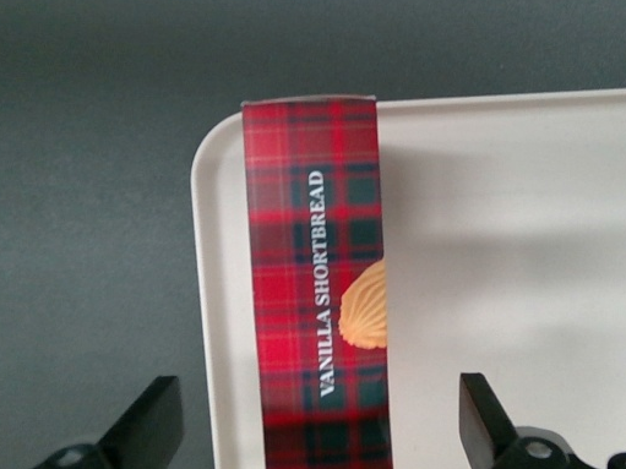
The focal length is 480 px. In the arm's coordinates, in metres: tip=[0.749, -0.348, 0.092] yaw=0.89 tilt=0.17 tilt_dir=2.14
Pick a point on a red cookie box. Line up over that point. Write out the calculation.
Red cookie box: pixel (320, 330)
Where the gripper would land: (317, 377)
Error right in the picture ≈ 0.002 m
Error up in the picture ≈ 0.023 m
Picture right, in the arm's axes = (cos(yaw), sin(yaw)) = (cos(0.89), sin(0.89)) = (0.629, 0.777)
Picture up, in the arm's axes = (-sin(yaw), cos(yaw)) = (-0.777, 0.629)
Move = error right × picture right + error up × picture up = 0.002 × (0.629, 0.777) + 0.023 × (-0.777, 0.629) = (-0.017, 0.016) m
Goal = tip + move = (0.749, -0.348) + (-0.017, 0.016) = (0.732, -0.332) m
Distance to move = √((-0.017)² + 0.016²) = 0.023 m
Lined up before the move (within 0.02 m)? 0.023 ≥ 0.02, so no
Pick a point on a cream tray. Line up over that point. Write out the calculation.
Cream tray: pixel (569, 293)
Where the gripper would land: (317, 377)
Error right in the picture ≈ 0.130 m
Error up in the picture ≈ 0.015 m
Picture right, in the arm's axes = (cos(yaw), sin(yaw)) = (cos(0.89), sin(0.89)) = (0.629, 0.777)
Picture up, in the arm's axes = (-sin(yaw), cos(yaw)) = (-0.777, 0.629)
Move = error right × picture right + error up × picture up = 0.130 × (0.629, 0.777) + 0.015 × (-0.777, 0.629) = (0.070, 0.110) m
Goal = tip + move = (0.749, -0.348) + (0.070, 0.110) = (0.819, -0.238) m
Distance to move = √(0.070² + 0.110²) = 0.130 m
Lined up before the move (within 0.02 m)? 0.130 ≥ 0.02, so no
